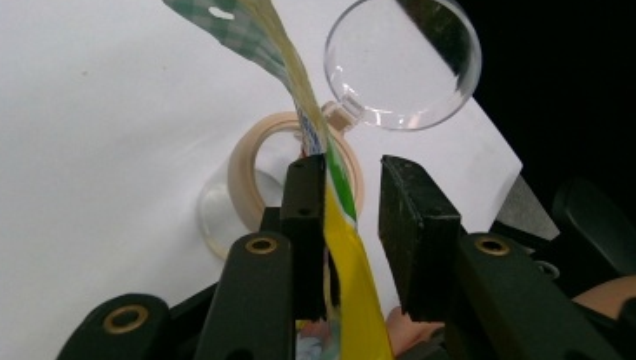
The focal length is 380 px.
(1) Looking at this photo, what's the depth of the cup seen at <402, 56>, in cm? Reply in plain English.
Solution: About 19.9 cm from the camera.
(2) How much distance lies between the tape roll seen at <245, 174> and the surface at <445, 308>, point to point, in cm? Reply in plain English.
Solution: 13.2 cm
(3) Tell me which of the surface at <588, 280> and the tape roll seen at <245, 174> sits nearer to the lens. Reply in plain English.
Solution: It's the tape roll seen at <245, 174>.
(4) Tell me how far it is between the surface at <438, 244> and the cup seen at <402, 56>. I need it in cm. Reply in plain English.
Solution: About 14.4 cm.
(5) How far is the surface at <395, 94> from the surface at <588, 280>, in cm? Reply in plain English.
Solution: Close to 35.5 cm.
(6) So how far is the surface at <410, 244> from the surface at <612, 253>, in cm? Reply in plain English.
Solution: About 42.5 cm.
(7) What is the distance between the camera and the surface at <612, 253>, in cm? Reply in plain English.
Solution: Approximately 39.1 cm.
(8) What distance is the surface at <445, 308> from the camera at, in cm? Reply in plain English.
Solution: I'd say 8.3 cm.
